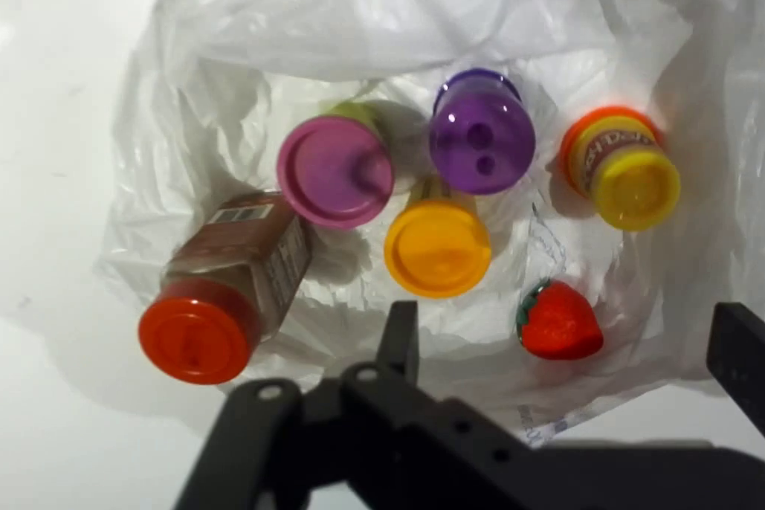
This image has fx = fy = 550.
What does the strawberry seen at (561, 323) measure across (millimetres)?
About 44 mm.
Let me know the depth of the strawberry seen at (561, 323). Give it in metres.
Roughly 0.299 m.
